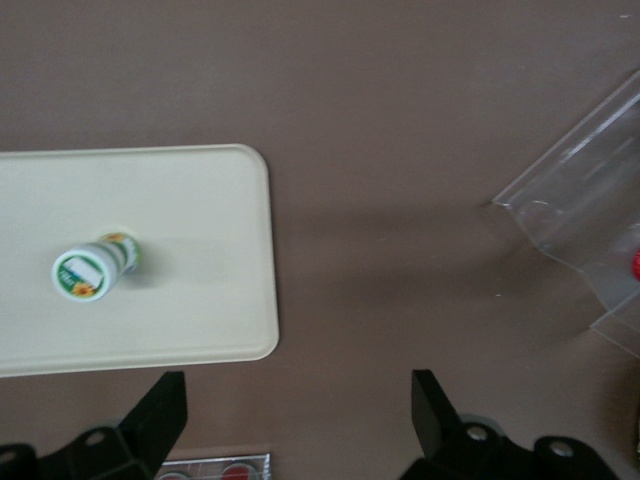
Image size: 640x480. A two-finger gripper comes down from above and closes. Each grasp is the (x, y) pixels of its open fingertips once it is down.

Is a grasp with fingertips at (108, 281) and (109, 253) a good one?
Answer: No

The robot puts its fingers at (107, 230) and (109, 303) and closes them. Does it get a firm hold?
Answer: Yes

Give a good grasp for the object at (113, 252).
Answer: [[72, 237], [119, 296]]

